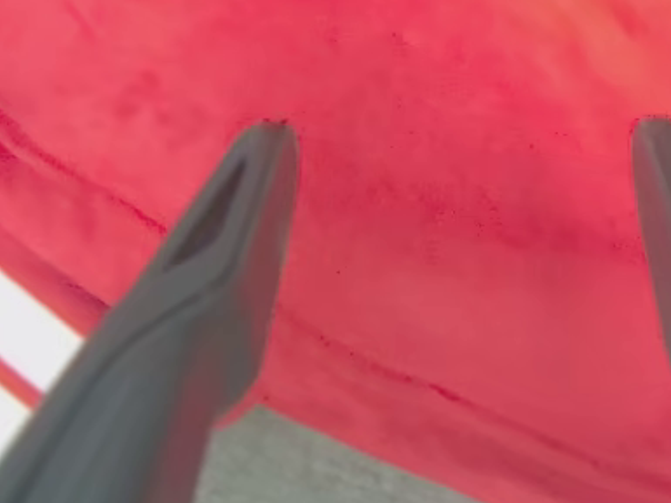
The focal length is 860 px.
The camera depth at pixel (122, 150) is seventeen centimetres.
From the look of it, pixel (471, 54) is seventeen centimetres from the camera.
From the look of it, pixel (98, 35) is seventeen centimetres from the camera.
Taking depth into account, pixel (122, 150) and pixel (417, 500) are ten centimetres apart.
